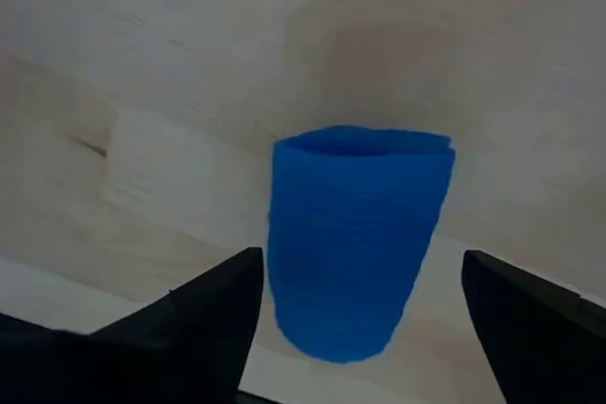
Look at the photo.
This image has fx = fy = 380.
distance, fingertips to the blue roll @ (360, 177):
3cm
